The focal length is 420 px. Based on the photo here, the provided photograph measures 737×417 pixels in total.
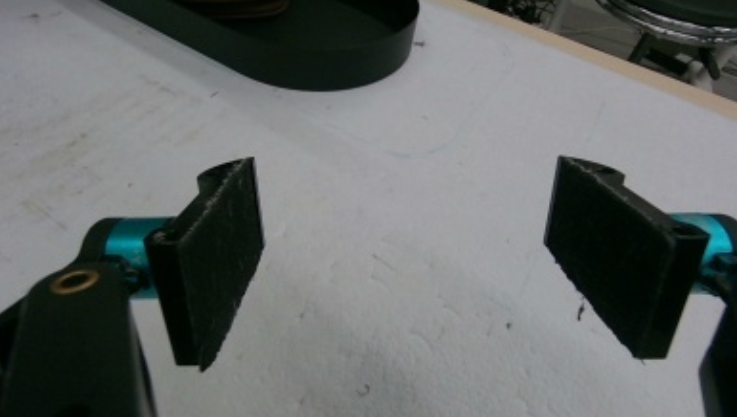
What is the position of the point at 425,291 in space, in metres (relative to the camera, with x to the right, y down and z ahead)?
(0.025, 0.036, 0.181)

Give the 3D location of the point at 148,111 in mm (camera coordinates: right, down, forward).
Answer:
(-127, -56, 239)

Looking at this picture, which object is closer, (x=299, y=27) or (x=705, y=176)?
(x=705, y=176)

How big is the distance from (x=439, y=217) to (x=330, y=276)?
64 millimetres

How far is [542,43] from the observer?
345 millimetres

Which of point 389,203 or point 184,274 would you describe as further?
point 389,203

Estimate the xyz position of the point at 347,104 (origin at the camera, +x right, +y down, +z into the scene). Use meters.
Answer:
(-0.013, -0.066, 0.262)

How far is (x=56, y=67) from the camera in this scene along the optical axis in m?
0.257

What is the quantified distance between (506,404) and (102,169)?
21.3 centimetres

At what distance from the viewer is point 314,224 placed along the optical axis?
0.651 ft

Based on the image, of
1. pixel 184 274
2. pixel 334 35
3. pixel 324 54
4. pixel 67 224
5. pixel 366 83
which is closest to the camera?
pixel 184 274

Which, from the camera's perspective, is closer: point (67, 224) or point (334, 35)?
point (67, 224)

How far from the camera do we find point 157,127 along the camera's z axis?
23.1 centimetres

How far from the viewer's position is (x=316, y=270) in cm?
18.2

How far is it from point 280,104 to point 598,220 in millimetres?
205

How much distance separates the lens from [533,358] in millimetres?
165

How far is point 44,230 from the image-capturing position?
0.182m

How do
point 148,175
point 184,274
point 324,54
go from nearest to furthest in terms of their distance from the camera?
point 184,274
point 148,175
point 324,54

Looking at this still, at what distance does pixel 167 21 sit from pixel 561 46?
12.31 inches

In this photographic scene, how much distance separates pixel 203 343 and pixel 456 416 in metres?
0.106

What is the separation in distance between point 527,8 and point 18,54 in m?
1.903

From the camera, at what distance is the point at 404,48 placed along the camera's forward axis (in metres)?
0.286

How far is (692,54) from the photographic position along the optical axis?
164.2cm
